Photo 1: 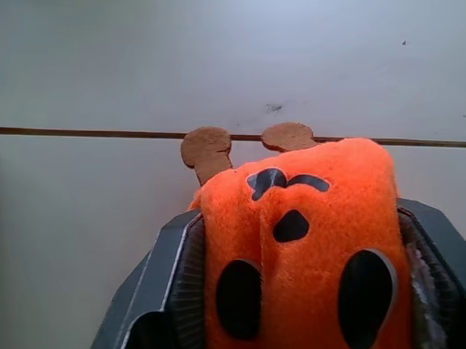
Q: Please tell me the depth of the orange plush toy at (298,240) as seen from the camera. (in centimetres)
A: In camera coordinates, the orange plush toy at (298,240) has a depth of 7.6cm.
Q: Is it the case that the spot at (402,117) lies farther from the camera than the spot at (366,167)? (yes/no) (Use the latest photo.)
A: yes
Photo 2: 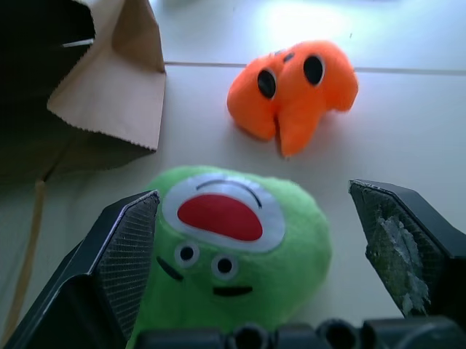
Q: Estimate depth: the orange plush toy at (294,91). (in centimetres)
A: In camera coordinates, the orange plush toy at (294,91) has a depth of 18.9cm.
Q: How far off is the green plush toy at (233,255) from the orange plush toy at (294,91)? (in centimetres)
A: The green plush toy at (233,255) lies at a distance from the orange plush toy at (294,91) of about 12.3cm.
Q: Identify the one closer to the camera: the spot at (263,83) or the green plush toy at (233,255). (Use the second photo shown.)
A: Checking the spot at (263,83) against the green plush toy at (233,255), the one with less depth is the green plush toy at (233,255).
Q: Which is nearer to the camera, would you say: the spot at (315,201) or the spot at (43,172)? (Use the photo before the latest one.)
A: Between the spot at (315,201) and the spot at (43,172), the one that comes first in depth is the spot at (315,201).
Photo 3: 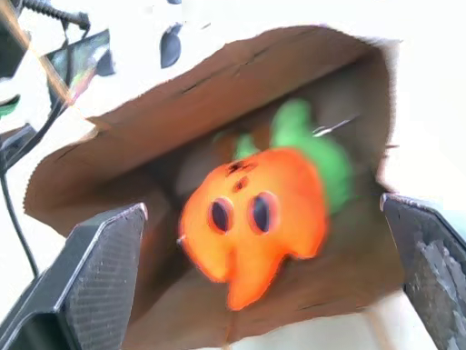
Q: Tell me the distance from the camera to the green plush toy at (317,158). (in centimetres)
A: The camera's distance to the green plush toy at (317,158) comes out to 22.0cm.
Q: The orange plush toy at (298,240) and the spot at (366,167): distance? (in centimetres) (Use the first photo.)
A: Taking depth into account, the orange plush toy at (298,240) and the spot at (366,167) are 2.5cm apart.
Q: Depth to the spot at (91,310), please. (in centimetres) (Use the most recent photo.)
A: The spot at (91,310) lies at roughly 6.8cm from the camera.
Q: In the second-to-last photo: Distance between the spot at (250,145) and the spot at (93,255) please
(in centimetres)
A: Going straight from the spot at (250,145) to the spot at (93,255) covers 15.5cm.
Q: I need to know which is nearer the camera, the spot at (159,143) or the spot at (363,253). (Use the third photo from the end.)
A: Between the spot at (363,253) and the spot at (159,143), the nearer to the camera turns out to be the spot at (363,253).
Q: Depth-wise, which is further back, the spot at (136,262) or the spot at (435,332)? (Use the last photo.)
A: From the camera's viewpoint, the farther of the spot at (136,262) and the spot at (435,332) is the spot at (136,262).
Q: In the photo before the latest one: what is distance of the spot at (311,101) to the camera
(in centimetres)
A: The distance from the camera to the spot at (311,101) is 19.1cm.
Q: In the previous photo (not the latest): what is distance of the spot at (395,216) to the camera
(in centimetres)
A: The spot at (395,216) lies at roughly 7.5cm from the camera.
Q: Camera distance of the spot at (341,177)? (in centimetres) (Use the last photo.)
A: Relative to the camera, the spot at (341,177) sits at a depth of 22.0cm.
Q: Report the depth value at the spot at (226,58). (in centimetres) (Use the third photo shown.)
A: Along the camera's viewing axis, the spot at (226,58) is 15.2cm out.
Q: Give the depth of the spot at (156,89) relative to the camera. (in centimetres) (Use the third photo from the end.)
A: Looking through the camera, the spot at (156,89) is about 14.9cm away.
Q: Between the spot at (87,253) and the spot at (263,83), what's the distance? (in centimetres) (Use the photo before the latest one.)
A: Going straight from the spot at (87,253) to the spot at (263,83) covers 16.9cm.
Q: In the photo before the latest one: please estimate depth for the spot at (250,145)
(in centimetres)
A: The camera is separated from the spot at (250,145) by 20.6cm.
